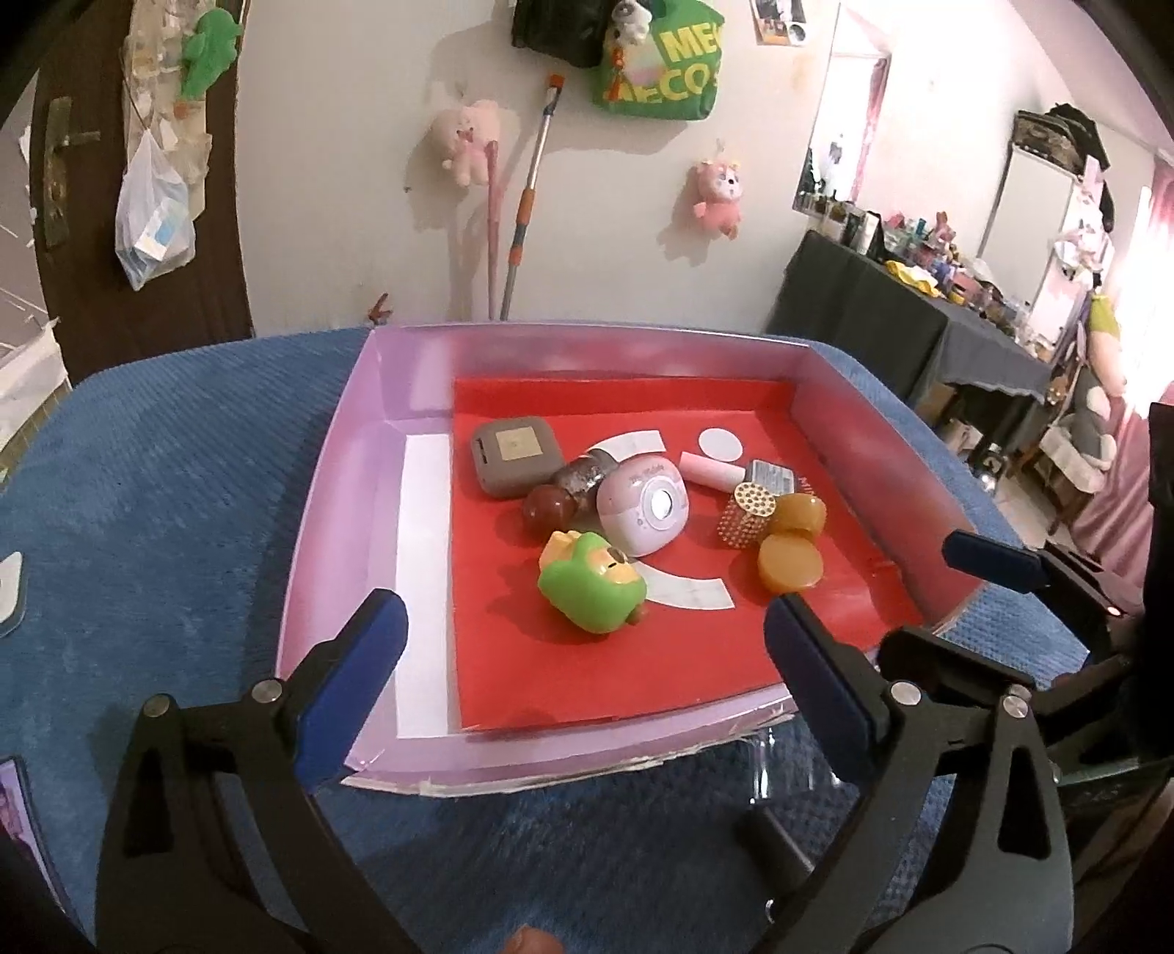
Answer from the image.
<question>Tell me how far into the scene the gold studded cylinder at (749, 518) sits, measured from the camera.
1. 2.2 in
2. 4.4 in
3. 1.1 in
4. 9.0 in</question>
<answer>4. 9.0 in</answer>
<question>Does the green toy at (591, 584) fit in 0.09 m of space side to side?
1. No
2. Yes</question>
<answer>2. Yes</answer>
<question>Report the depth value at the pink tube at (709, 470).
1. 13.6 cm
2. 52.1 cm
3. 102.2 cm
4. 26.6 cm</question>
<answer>4. 26.6 cm</answer>
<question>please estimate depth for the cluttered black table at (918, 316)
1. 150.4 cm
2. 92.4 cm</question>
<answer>2. 92.4 cm</answer>
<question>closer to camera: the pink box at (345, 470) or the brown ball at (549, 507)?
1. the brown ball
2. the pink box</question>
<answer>2. the pink box</answer>
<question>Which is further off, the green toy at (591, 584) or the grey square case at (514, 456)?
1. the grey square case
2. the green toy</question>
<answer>1. the grey square case</answer>
